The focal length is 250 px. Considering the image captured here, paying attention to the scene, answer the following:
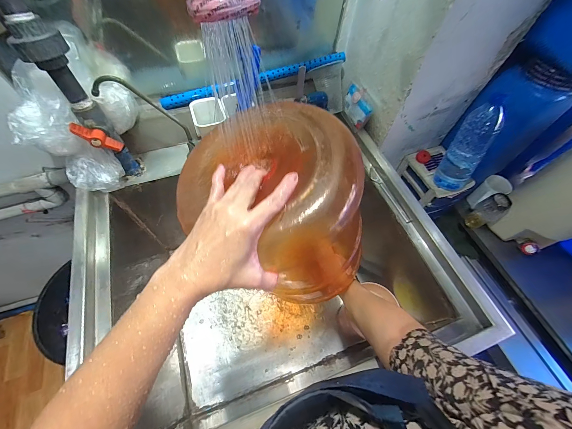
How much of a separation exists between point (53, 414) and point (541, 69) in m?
0.962

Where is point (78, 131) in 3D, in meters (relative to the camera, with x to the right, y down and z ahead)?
(-0.400, -0.161, 0.482)

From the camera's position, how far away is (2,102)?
1.778ft

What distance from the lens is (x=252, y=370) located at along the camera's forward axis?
0.760 metres

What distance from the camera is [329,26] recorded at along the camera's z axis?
68.0cm

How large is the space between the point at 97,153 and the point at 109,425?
0.532m

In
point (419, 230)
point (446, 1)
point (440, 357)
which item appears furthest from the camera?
point (419, 230)

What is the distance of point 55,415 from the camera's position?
0.184 m

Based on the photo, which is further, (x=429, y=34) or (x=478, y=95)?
(x=478, y=95)

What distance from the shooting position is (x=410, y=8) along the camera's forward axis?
477mm

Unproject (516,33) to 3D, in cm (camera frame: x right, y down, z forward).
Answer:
(47.5, -37.2, 51.5)

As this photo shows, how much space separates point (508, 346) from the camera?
0.709m

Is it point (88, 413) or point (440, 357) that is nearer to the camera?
point (88, 413)

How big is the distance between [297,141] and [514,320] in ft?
2.741

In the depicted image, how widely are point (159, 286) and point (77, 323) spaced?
0.324 m

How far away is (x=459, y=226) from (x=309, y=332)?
24.16 inches

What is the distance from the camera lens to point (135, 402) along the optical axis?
0.207 m

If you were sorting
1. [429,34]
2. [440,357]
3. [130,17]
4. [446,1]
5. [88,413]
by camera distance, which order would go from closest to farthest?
[88,413], [440,357], [446,1], [429,34], [130,17]

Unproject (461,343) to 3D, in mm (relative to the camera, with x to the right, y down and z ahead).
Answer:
(307, 225, 438)

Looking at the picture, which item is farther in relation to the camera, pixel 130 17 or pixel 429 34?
pixel 130 17

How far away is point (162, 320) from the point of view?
0.214 m

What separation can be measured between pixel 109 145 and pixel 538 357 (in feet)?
3.822

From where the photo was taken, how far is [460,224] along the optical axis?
860 millimetres
